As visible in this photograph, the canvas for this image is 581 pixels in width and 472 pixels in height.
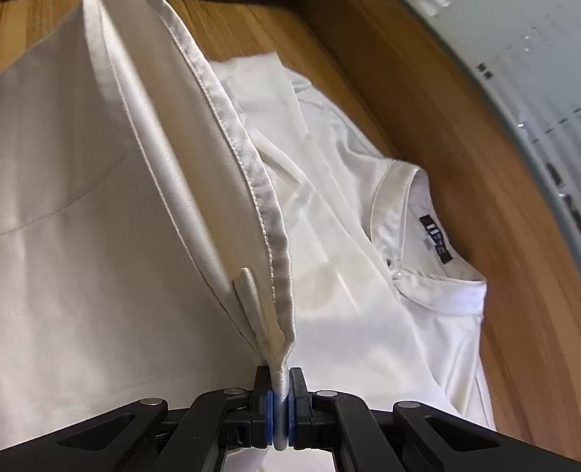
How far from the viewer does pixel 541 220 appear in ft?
0.99

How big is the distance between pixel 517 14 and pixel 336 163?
25.6 cm

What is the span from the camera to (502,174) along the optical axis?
0.33 meters

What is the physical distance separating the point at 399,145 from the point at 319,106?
0.347 ft

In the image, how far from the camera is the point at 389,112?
1.372ft

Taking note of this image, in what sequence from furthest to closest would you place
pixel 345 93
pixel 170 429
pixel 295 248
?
1. pixel 345 93
2. pixel 295 248
3. pixel 170 429

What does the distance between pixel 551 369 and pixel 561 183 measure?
18.4cm

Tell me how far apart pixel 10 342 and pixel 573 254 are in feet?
1.40

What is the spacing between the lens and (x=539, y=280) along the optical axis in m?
0.31

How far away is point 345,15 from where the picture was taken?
42.8cm

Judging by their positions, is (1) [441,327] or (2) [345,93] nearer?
(1) [441,327]

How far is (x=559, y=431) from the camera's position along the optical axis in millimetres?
290

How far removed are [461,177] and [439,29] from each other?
0.546 feet

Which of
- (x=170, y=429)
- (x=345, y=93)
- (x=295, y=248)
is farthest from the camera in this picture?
(x=345, y=93)

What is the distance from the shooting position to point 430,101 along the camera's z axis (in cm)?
37.5

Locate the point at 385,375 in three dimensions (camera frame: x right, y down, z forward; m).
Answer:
(0.073, 0.104, 0.268)

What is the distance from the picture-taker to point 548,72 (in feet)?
0.91

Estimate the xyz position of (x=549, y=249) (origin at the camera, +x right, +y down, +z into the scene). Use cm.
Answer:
(24.6, 0.5, 30.0)

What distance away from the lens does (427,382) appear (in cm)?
27.8

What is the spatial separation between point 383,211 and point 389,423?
0.27m

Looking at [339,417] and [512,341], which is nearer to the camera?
[339,417]

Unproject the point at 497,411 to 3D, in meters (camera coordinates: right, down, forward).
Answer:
(0.213, 0.170, 0.313)
